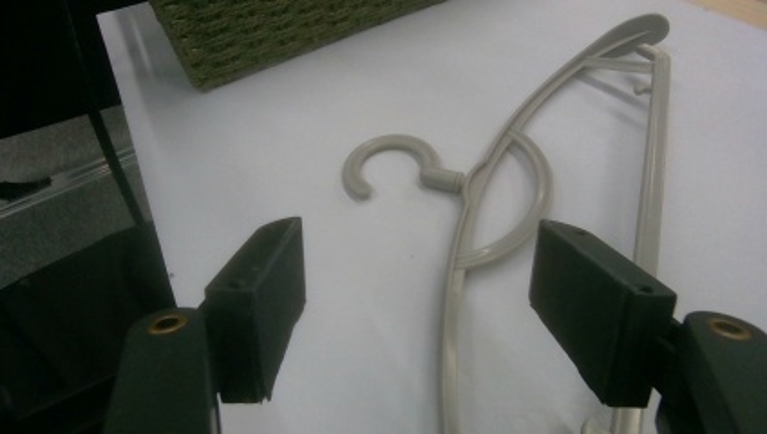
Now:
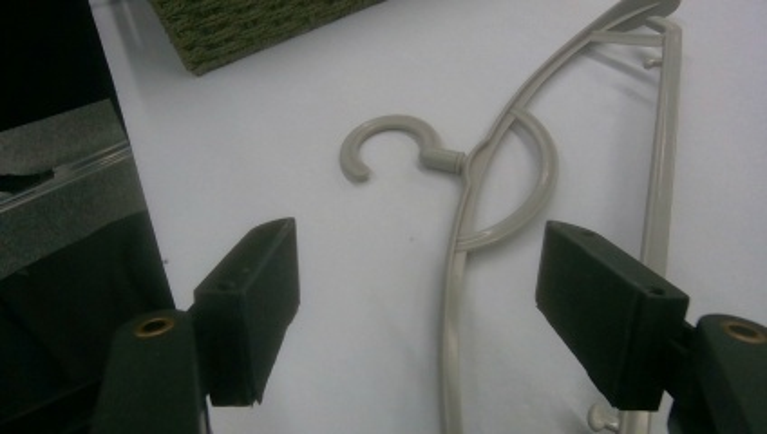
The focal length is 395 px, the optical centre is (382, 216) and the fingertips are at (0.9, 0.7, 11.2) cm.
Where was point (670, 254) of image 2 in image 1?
[659, 272]
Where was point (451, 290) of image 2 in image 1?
[450, 307]
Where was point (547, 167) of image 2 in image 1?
[542, 187]
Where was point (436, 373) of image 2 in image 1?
[435, 386]
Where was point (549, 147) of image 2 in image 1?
[544, 168]
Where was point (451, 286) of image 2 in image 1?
[450, 303]
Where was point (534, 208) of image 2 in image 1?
[530, 228]
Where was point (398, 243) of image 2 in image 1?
[399, 260]
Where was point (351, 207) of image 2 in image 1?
[353, 224]
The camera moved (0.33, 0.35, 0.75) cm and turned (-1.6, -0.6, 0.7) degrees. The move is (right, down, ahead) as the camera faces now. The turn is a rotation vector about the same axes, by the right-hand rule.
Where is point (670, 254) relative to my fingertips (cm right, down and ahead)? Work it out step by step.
Same point in image 1: (659, 272)
Lens distortion: small
With the camera's turn undone = (659, 272) rotated by (1.6, 0.6, -0.7) degrees = (665, 258)
Shift in x = 665 - 670 = -5 px, too small to triangulate
Depth by eye ≈ 20.0 cm
Right of the camera = (x - centre x) × depth / focal length = (670 - 382) × 20.0 / 395 = 14.6 cm
Down from the camera = (y - centre y) × depth / focal length = (254 - 216) × 20.0 / 395 = 1.9 cm
From the fingertips = (right, down, depth) - fingertips = (14.6, 1.9, 20.0) - (0.9, 0.7, 11.2) = (13.7, 1.2, 8.8) cm
Between the fingers? no
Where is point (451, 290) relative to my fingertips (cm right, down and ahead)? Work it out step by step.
Same point in image 1: (450, 307)
Lens distortion: small
With the camera's turn undone = (450, 307) rotated by (1.6, 0.6, -0.7) degrees = (455, 295)
Shift in y = 295 - 290 = 5 px, too small to triangulate
Depth by eye ≈ 19.8 cm
Right of the camera = (x - centre x) × depth / focal length = (451 - 382) × 19.8 / 395 = 3.5 cm
Down from the camera = (y - centre y) × depth / focal length = (290 - 216) × 19.8 / 395 = 3.7 cm
From the fingertips = (right, down, depth) - fingertips = (3.5, 3.7, 19.8) - (0.9, 0.7, 11.2) = (2.6, 3.0, 8.6) cm
Between the fingers? no
